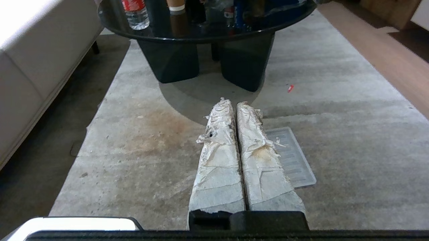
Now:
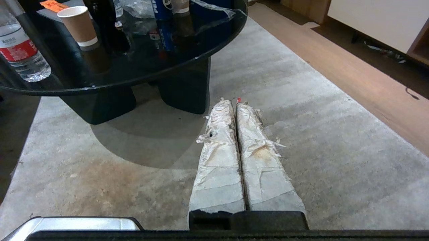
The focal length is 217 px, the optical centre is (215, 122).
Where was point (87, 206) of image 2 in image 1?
[147, 141]
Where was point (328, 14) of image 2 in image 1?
[412, 20]
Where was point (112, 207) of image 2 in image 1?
[165, 146]
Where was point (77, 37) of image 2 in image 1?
[170, 2]
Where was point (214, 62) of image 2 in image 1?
[275, 50]
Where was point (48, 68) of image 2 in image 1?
[147, 21]
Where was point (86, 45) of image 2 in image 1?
[175, 9]
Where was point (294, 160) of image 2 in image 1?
[332, 148]
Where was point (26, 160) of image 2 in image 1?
[109, 98]
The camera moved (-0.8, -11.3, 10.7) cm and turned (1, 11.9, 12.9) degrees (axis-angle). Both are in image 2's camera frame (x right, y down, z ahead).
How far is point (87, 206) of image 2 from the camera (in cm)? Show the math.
In image 1: (147, 141)
Lens distortion: small
With the camera's turn undone = (147, 141) rotated by (-1, -11.9, -12.9) degrees = (101, 168)
Parallax in y = 168 − 206 = -38 px
Pixels from centre = 168 − 122 = 46 px
Depth = (focal length × move down − pixels from centre × move ahead) ÷ parallax = (217 × (-11.3) − 46 × 10.7) ÷ (-38) = (-2452.1 − 492.2) ÷ (-38) = -2944.3 ÷ (-38) = 77.5 cm
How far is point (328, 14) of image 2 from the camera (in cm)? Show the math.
In image 1: (412, 20)
Lens distortion: small
With the camera's turn undone = (412, 20) rotated by (-1, -11.9, -12.9) degrees = (319, 7)
Parallax in x = 319 − 328 = -9 px, too small to triangulate
Estimated depth ≈ 149.4 cm
